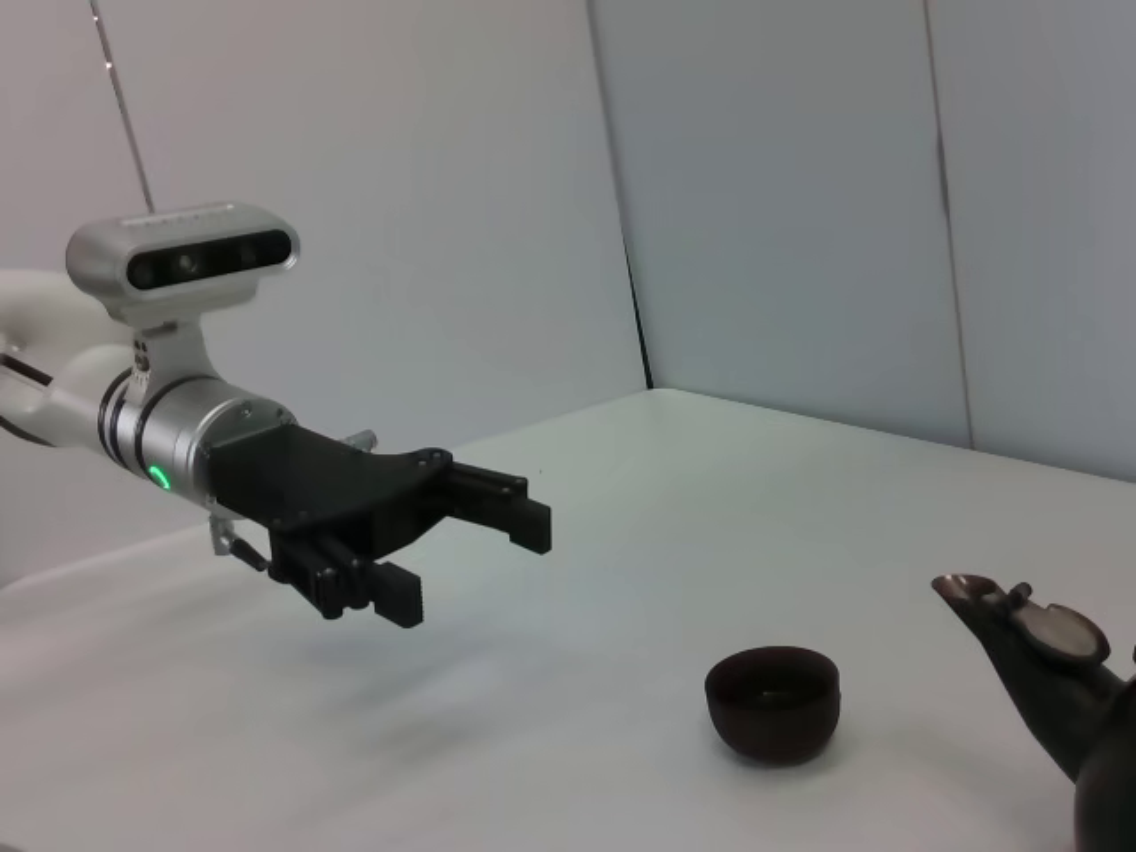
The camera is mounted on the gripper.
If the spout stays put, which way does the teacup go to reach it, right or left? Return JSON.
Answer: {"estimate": "right"}
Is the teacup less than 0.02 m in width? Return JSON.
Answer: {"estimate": false}
